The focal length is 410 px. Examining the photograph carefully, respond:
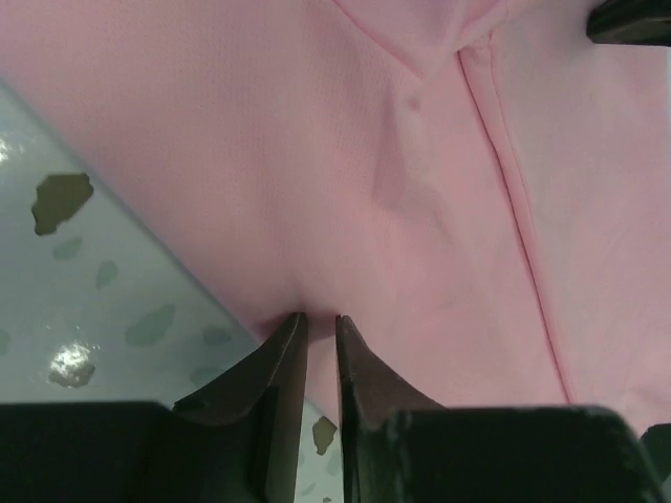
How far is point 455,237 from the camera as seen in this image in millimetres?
177

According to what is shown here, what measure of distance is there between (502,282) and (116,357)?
0.170 metres

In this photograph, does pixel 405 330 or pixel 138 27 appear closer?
pixel 138 27

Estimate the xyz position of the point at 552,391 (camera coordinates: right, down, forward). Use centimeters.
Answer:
(12.9, 8.4, 24.9)

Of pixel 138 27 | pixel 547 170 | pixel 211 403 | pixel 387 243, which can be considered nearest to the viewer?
pixel 211 403

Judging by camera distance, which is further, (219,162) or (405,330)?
(405,330)

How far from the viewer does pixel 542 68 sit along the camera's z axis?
172mm

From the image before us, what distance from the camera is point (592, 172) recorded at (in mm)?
210

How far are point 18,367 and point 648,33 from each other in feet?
0.797

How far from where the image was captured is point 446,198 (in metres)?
0.168

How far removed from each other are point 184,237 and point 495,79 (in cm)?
13.2

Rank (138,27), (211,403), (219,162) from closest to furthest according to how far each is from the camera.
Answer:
(211,403), (138,27), (219,162)

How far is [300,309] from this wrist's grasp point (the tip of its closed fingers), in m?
0.009

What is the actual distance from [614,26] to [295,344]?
17.3 centimetres

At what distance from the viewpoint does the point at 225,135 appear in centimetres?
12.2

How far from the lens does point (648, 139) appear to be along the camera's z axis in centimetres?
21.7

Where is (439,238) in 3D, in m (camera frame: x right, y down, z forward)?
(0.041, -0.007, 0.173)

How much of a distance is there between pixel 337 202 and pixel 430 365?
98 mm

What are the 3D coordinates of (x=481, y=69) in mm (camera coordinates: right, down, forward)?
(54, -72, 157)

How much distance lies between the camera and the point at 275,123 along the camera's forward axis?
0.127m

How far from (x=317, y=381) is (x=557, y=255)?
14.3cm

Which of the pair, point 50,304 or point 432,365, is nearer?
point 50,304

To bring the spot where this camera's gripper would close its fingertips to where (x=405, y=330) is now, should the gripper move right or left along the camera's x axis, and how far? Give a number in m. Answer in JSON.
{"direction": "right", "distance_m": 0.036}

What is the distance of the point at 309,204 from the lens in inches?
5.51

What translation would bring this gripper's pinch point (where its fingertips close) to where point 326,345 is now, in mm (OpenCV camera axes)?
(2, 11, 14)

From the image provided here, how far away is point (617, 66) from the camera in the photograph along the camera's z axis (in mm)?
190

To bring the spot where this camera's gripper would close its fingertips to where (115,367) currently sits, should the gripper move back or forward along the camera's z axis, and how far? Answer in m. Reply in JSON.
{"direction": "back", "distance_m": 0.023}
